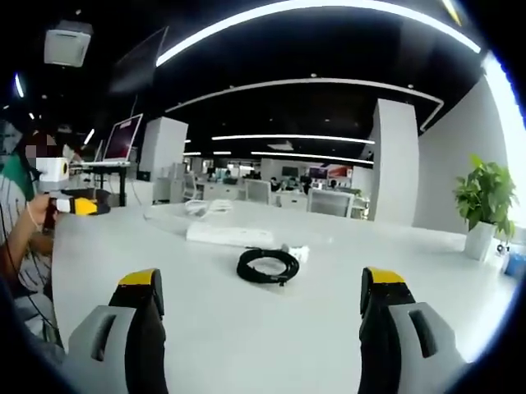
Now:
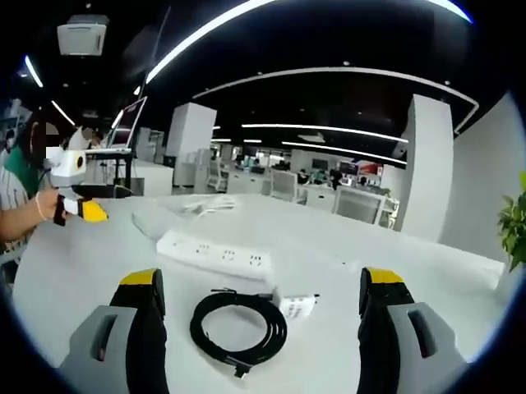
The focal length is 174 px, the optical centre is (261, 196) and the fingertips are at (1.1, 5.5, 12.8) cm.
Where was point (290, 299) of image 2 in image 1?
[294, 247]
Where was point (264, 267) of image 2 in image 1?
[268, 239]
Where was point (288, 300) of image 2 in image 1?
[293, 248]
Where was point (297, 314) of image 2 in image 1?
[299, 259]
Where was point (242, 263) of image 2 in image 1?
[253, 237]
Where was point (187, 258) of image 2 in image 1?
[212, 239]
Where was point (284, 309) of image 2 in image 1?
[292, 253]
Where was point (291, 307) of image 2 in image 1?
[295, 253]
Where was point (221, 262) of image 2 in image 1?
[238, 238]
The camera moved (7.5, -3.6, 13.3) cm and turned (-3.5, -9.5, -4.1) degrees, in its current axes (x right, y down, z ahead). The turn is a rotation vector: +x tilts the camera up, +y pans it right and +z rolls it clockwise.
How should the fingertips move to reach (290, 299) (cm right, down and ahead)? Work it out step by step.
Match in image 1: (294, 247)
Lens distortion: too large to triangulate
Depth by eye ~ 17.8 cm
Right of the camera ~ 3.4 cm
Down from the camera ~ 12.1 cm
From the fingertips = (right, down, depth) - fingertips = (3.4, 12.1, 17.8) - (1.1, 5.5, 12.8) = (2.3, 6.6, 5.0) cm
Between the fingers? no
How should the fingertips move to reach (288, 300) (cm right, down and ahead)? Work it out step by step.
Match in image 1: (293, 248)
Lens distortion: too large to triangulate
Depth by eye ~ 17.7 cm
Right of the camera ~ 3.2 cm
Down from the camera ~ 12.1 cm
From the fingertips = (right, down, depth) - fingertips = (3.2, 12.1, 17.7) - (1.1, 5.5, 12.8) = (2.1, 6.6, 4.9) cm
Between the fingers? no
